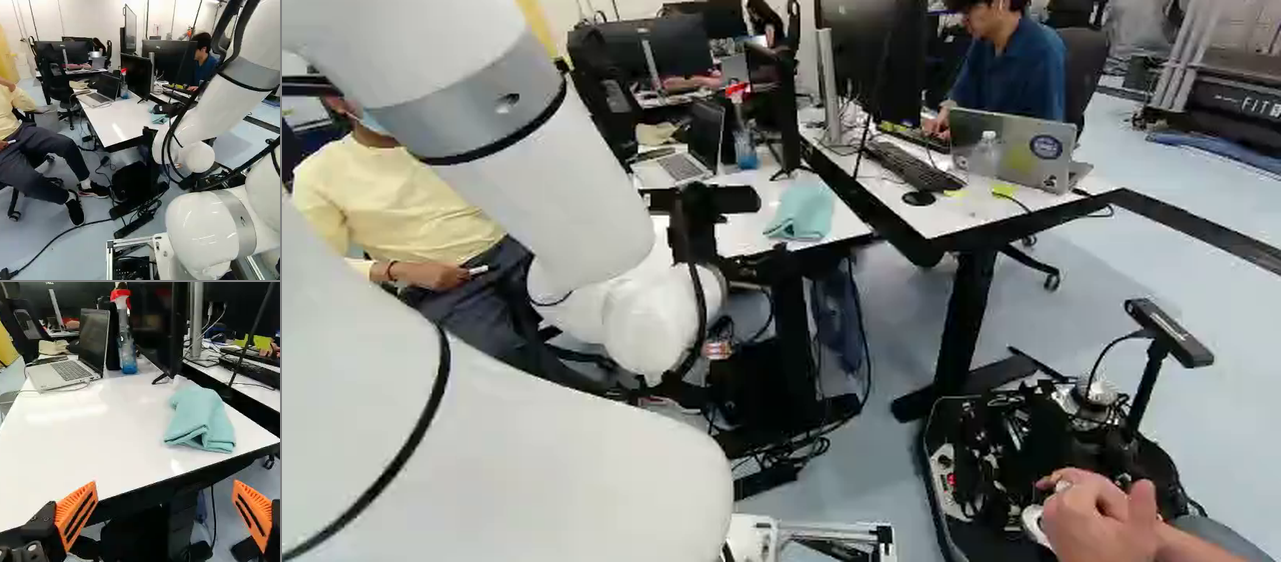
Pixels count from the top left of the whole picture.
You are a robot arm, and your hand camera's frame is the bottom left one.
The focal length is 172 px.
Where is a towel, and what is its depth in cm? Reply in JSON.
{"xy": [198, 419], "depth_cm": 35.3}
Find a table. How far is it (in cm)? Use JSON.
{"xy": [98, 441], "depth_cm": 37.2}
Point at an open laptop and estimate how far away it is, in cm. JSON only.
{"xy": [70, 370], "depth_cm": 71.5}
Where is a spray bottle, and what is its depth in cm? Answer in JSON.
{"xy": [126, 348], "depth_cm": 66.8}
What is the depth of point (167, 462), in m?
0.325
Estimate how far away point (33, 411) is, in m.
0.467
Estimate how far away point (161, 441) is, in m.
0.376
